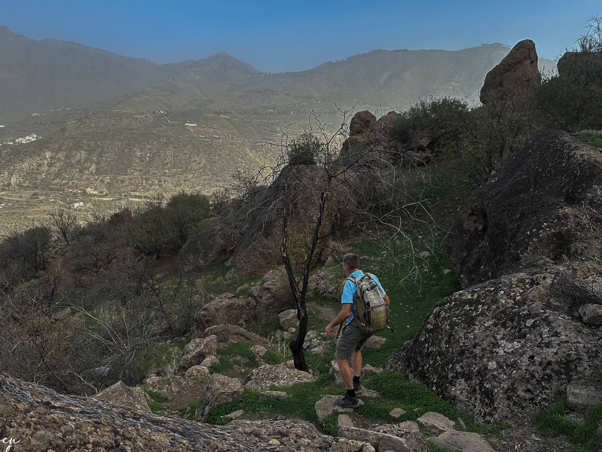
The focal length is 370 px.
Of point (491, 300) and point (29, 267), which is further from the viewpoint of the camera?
point (29, 267)

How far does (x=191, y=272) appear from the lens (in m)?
18.6

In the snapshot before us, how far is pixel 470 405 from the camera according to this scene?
414 cm

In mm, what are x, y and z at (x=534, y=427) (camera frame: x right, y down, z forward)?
(2210, 1907, 3536)

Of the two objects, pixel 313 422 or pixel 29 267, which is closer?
pixel 313 422

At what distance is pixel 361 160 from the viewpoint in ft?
22.0

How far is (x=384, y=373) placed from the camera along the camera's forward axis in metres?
5.33

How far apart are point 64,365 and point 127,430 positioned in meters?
6.48

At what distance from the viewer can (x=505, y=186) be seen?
8.79m

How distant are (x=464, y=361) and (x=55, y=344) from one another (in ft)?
26.0

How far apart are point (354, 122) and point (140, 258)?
57.5 ft

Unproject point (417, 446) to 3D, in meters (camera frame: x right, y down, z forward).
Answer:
(0.98, 1.86, 3.14)

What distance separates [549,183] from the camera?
25.1 ft

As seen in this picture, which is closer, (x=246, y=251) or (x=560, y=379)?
(x=560, y=379)

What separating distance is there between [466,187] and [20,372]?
1504cm

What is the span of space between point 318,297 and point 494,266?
551 cm

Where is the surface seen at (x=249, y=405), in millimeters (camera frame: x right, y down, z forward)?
(-673, 2316, 4756)

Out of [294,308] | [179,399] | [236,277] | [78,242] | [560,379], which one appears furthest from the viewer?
[78,242]

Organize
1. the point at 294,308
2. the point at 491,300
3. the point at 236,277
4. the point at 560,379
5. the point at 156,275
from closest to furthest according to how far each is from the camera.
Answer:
1. the point at 560,379
2. the point at 491,300
3. the point at 294,308
4. the point at 236,277
5. the point at 156,275

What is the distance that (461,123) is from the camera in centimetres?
2065

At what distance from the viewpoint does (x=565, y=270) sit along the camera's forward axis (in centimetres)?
485

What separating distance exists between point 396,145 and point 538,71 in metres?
10.6

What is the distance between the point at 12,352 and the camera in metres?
6.51
